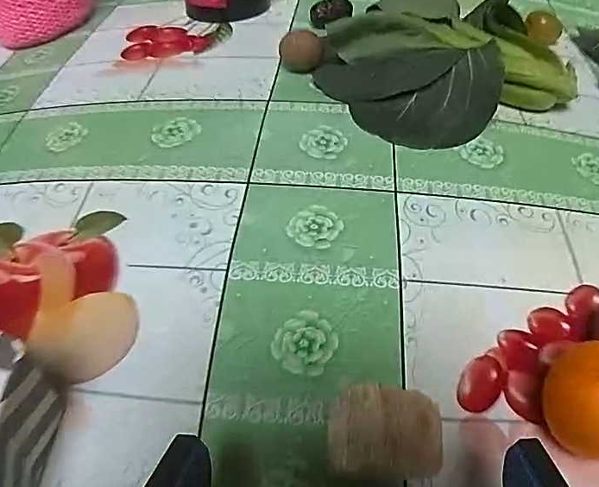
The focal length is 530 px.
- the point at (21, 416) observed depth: 118 mm
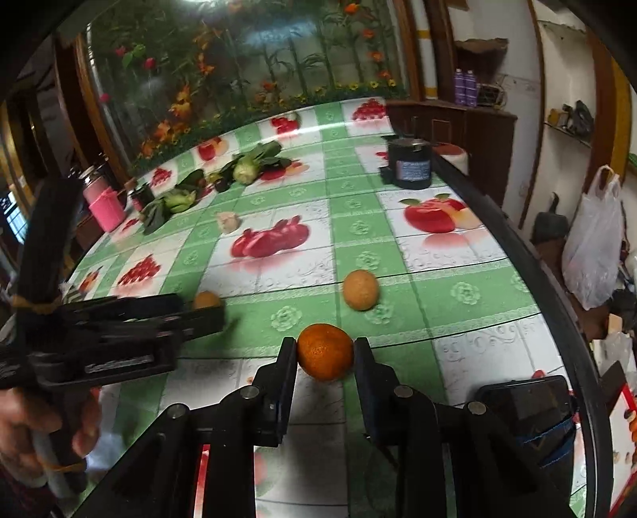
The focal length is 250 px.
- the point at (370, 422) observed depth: 70 mm
